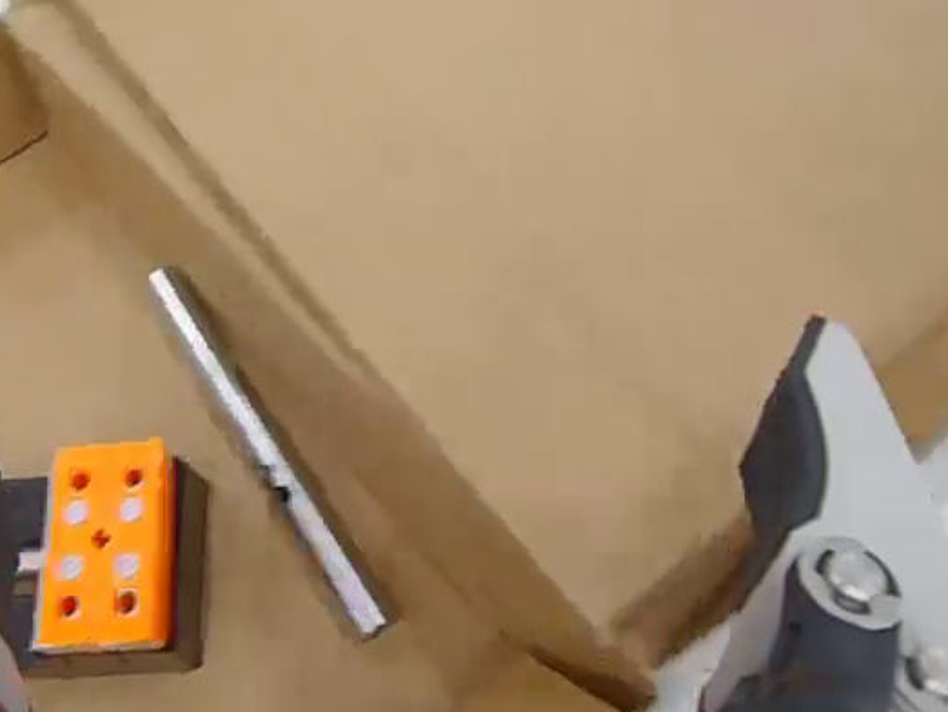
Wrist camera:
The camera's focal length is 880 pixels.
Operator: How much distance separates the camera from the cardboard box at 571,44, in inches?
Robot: 12.0 in
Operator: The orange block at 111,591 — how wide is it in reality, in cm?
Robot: 3.5 cm
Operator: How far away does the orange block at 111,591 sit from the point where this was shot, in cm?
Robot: 23.3 cm
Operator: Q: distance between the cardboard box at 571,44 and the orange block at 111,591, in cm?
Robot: 23.0 cm
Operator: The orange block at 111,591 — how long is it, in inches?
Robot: 2.2 in
